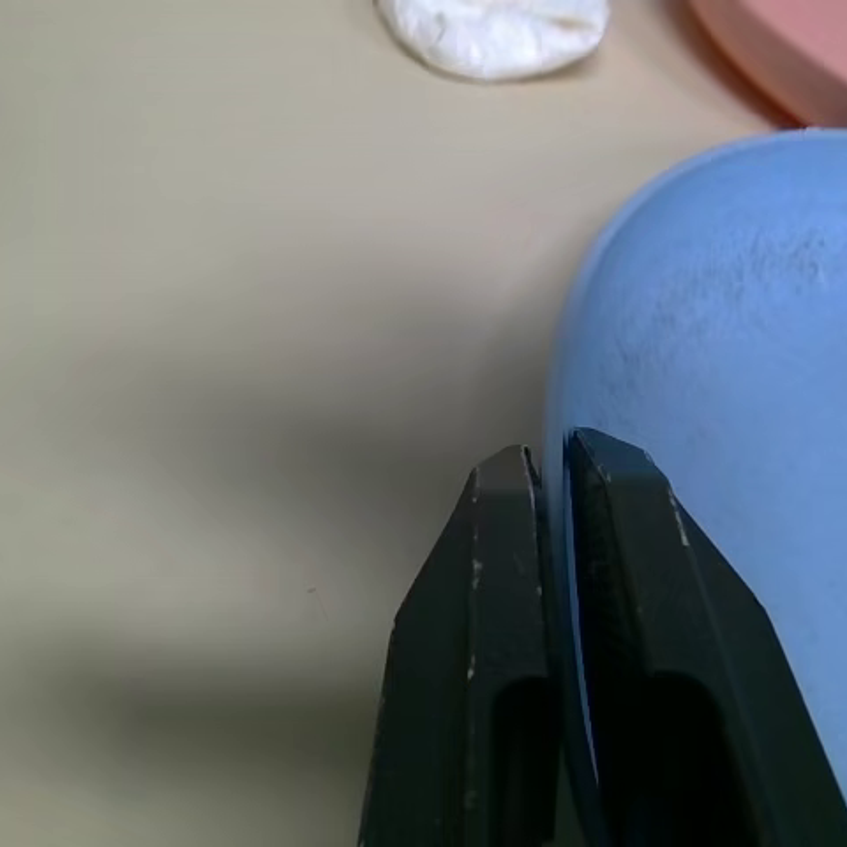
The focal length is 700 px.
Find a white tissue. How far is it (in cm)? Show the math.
Position in the image: (475, 39)
Endpoints: (399, 40), (600, 40)
Span in the image = 600 − 399 = 201 px
Actual span ≈ 5.3 cm
Depth = focal length × actual span ÷ span in the image = 700 × 5.3 ÷ 201 = 18.5 cm
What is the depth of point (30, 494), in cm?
10.7
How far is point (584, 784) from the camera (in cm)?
7.1
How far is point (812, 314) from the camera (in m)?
0.142
